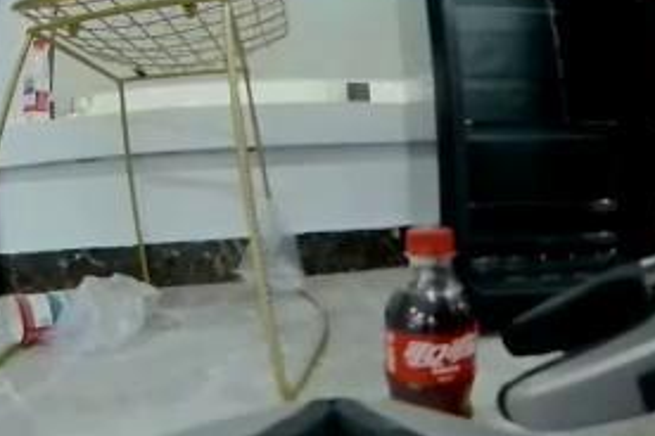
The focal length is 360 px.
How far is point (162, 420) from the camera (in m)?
0.272
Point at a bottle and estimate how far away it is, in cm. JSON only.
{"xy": [433, 328], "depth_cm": 19.8}
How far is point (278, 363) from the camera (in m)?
0.308
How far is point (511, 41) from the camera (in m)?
0.604
